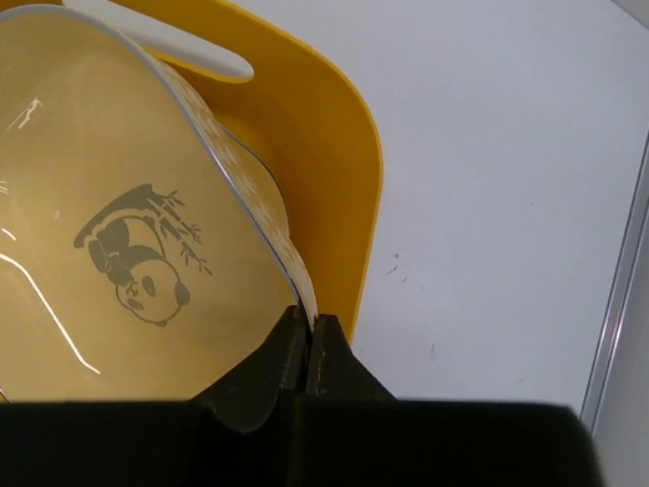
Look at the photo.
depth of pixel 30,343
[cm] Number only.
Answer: 16.4
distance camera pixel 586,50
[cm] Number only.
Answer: 46.5
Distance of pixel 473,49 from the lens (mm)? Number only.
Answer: 400
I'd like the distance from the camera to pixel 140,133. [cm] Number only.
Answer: 15.4
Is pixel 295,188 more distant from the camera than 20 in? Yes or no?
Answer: no
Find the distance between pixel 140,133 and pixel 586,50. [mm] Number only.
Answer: 461
